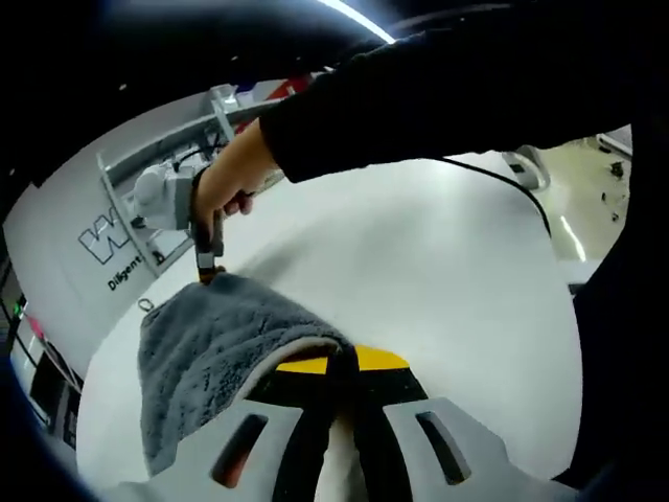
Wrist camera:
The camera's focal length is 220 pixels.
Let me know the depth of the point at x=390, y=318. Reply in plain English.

Roughly 13.4cm from the viewpoint.

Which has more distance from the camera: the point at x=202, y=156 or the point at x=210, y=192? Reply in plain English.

The point at x=202, y=156, it's more distant.

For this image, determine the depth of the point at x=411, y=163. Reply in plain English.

The camera is 41.7cm from the point at x=411, y=163.

